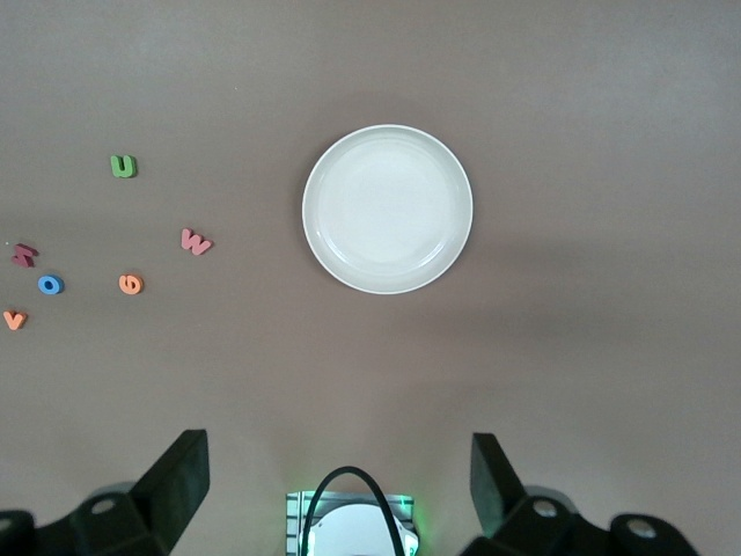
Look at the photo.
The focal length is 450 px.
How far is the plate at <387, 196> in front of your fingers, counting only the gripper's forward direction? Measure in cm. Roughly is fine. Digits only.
39
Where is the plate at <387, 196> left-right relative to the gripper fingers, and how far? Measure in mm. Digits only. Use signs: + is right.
31
